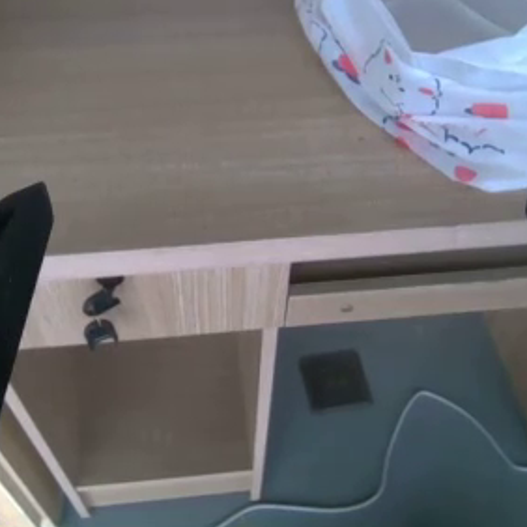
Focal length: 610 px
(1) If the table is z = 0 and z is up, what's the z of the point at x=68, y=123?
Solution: 0.000 metres
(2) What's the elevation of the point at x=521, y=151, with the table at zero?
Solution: 0.047 metres
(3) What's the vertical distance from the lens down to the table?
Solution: 0.350 metres
